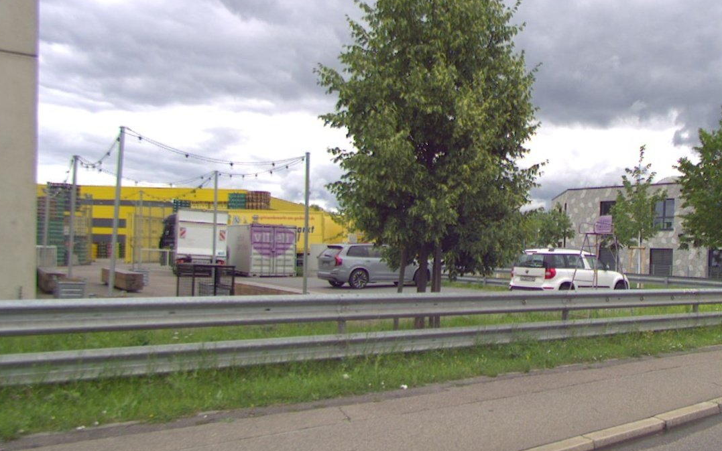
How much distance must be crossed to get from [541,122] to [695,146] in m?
21.7

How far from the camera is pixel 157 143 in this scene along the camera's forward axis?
11.3m

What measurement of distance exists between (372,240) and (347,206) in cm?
66

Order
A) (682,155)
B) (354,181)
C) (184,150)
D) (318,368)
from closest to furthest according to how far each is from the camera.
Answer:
(318,368) < (354,181) < (184,150) < (682,155)

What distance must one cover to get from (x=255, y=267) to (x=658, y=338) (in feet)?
86.1

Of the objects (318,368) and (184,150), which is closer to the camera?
(318,368)

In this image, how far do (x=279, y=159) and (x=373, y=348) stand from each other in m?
5.25

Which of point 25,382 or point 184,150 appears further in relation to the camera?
point 184,150

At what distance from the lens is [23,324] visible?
622cm

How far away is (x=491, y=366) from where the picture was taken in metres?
7.81

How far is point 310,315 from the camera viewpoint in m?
7.61

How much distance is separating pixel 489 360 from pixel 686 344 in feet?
13.3

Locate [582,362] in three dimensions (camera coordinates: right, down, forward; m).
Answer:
(2.97, 1.75, 8.53)

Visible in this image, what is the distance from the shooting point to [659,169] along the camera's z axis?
2287 centimetres

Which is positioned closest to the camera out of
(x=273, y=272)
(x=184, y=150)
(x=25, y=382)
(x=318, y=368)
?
(x=25, y=382)

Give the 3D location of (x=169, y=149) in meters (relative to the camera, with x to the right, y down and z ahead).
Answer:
(-3.08, -1.19, 11.56)

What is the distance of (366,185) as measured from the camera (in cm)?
899

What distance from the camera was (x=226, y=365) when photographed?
709cm

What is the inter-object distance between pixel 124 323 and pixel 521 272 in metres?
13.4

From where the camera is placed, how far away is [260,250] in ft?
115

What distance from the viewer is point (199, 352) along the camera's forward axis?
7046 mm

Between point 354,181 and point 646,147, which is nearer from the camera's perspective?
point 354,181

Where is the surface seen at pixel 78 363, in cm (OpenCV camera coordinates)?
(-253, 122, 640)
